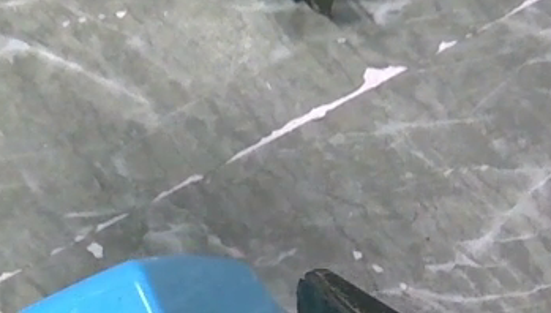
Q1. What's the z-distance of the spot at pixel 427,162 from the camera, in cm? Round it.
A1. 34

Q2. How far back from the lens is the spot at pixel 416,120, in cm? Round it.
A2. 35

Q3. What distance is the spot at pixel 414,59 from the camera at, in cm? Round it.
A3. 36

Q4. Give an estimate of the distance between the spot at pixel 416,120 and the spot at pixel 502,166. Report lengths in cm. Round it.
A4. 4

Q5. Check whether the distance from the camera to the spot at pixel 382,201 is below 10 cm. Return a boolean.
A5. False

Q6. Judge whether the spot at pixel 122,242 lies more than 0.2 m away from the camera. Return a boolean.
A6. True

